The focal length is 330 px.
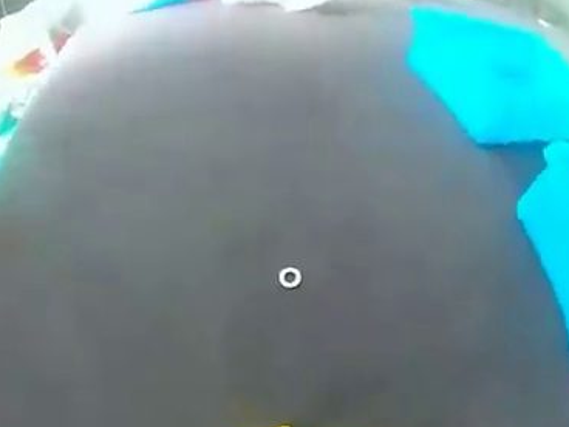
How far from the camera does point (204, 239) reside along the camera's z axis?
0.523 ft

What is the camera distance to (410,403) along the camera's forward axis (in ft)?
0.37

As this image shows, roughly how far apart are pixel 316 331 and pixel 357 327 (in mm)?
18

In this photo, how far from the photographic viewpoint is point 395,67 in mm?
247

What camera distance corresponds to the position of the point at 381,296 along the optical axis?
14.0 centimetres

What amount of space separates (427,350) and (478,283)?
4.7 centimetres

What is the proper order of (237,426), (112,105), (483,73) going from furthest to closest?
(112,105) → (483,73) → (237,426)

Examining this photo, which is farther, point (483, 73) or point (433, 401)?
point (483, 73)

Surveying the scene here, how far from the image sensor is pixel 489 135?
0.19 m

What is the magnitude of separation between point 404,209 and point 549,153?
8.8 centimetres

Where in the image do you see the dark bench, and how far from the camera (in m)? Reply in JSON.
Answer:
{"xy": [139, 285], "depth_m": 0.147}

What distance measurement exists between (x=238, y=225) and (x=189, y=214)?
0.093 feet

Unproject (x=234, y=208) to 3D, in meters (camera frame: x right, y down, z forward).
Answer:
(-0.026, -0.003, 0.169)

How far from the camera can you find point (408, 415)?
11.0cm

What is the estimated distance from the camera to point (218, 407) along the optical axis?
0.377 ft

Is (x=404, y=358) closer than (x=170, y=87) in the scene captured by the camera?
Yes

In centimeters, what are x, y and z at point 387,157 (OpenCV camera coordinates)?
(6.0, -3.5, 18.7)

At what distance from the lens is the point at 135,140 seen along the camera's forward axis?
20.5cm
